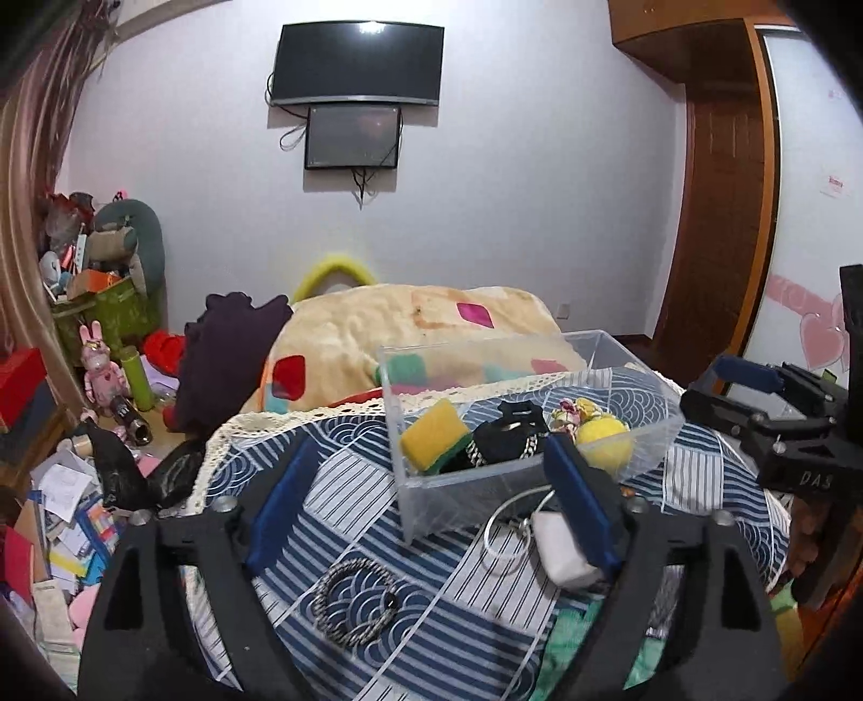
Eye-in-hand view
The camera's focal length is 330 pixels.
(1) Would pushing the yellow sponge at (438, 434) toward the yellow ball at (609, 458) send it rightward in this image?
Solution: yes
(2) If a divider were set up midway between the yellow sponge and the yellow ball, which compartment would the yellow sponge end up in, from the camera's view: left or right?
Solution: left
